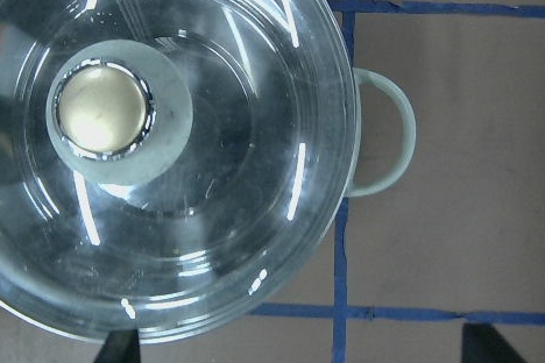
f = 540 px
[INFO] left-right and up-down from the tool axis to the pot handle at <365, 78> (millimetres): right 52; up 78
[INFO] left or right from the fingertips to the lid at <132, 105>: left
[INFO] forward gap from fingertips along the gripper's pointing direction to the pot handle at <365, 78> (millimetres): 172
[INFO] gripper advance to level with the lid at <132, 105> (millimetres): 83
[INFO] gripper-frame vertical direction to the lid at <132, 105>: up
